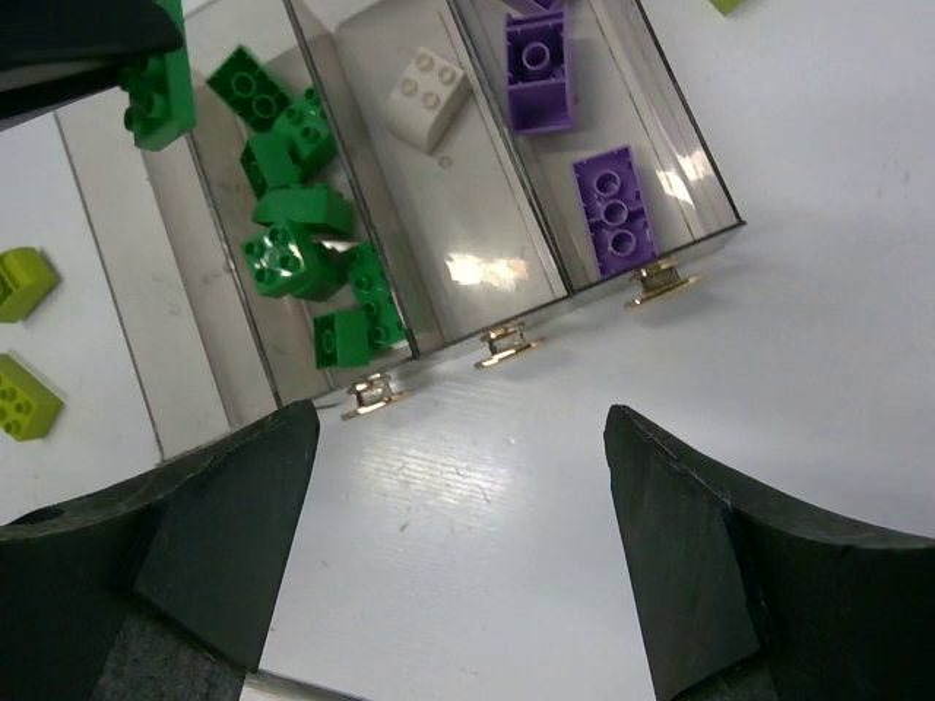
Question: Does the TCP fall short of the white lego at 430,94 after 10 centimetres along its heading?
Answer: yes

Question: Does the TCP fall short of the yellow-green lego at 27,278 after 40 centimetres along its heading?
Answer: no

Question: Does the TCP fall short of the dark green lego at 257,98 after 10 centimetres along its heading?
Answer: yes

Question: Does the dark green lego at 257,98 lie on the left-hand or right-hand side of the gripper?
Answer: left

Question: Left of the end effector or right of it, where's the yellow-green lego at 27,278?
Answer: Left, that's it.

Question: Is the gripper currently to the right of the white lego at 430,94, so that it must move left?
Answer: yes

